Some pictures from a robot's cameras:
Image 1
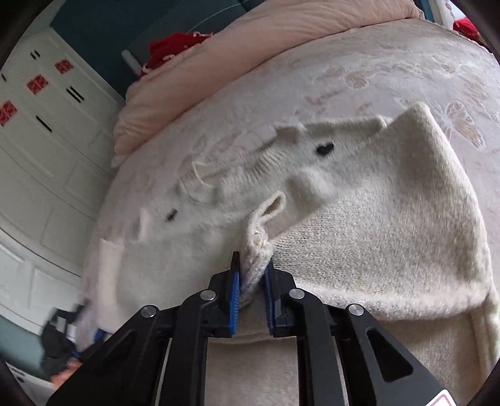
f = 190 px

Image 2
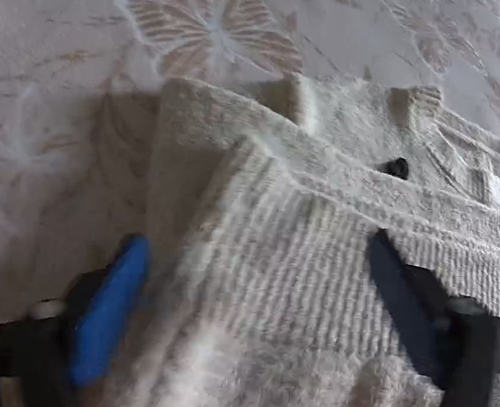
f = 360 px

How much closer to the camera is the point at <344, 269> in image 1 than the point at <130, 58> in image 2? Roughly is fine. 92 millimetres
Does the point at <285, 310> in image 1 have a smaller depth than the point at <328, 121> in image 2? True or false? True
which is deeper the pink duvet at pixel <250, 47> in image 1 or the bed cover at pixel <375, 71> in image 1 The pink duvet
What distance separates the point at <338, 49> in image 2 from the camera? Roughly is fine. About 268 millimetres
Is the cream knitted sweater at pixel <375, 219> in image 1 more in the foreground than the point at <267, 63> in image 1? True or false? True
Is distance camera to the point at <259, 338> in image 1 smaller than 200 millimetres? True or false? True
